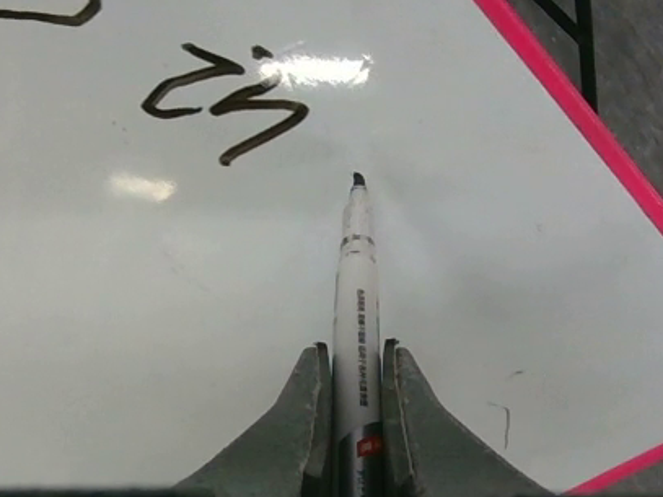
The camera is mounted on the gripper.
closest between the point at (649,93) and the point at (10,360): point at (10,360)
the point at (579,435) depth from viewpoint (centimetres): 24.3
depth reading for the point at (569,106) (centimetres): 19.1
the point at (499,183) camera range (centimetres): 20.3
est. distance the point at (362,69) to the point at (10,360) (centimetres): 17.0
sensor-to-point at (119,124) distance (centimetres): 21.1
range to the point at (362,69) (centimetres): 19.3
